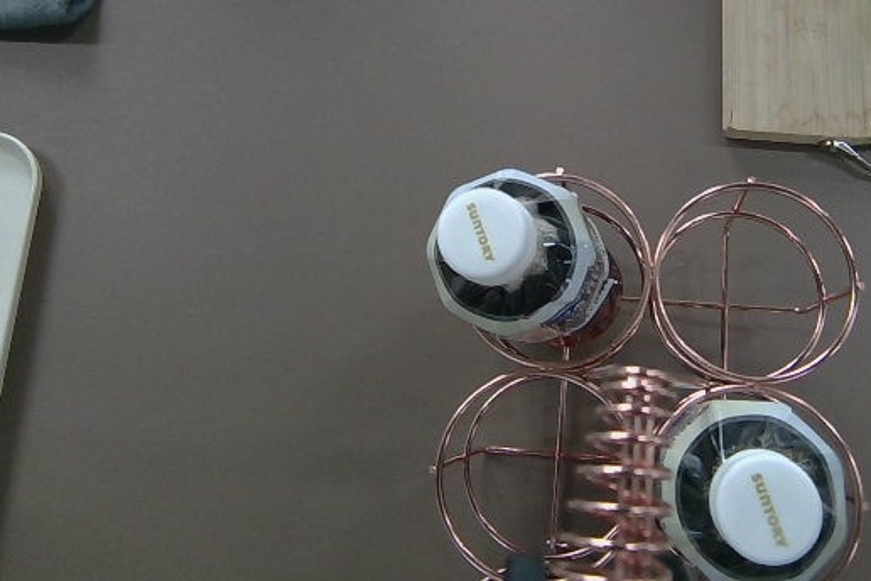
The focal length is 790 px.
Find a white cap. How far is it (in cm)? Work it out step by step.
Pixel: (485, 233)
Opposite edges: (441, 213), (531, 258)
Apparent size = √((531 - 441)² + (258 - 213)²) = 101 px
Real size ≈ 3.7 cm
Distance from the camera = focal length · real size / apparent size = 790 · 3.7 / 101 = 28.9 cm
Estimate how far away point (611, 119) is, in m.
0.50
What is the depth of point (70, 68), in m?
0.50
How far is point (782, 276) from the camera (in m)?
0.47
